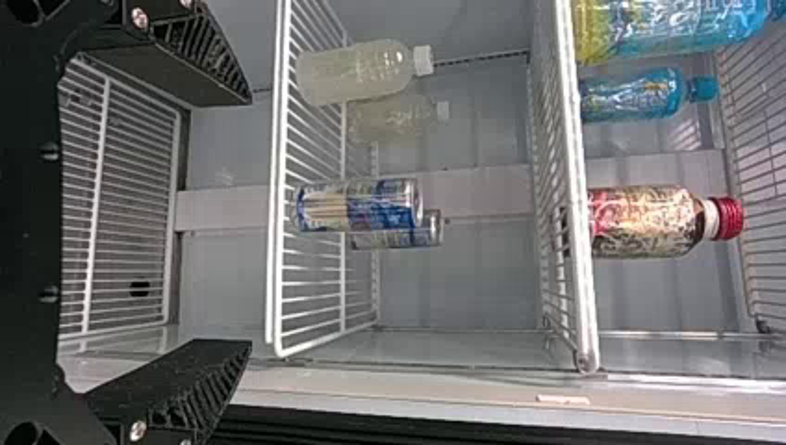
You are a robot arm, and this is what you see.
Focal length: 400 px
How wide should I open the fingers to get around the can at 358,204? Answer in a sentence.
Answer: To fit around the can at 358,204, the fingers should spread 5.2 centimetres.
Roughly how long would you say the can at 358,204 is? Answer in a sentence.
Answer: Tip to tip, the can at 358,204 measures about 13.3 centimetres.
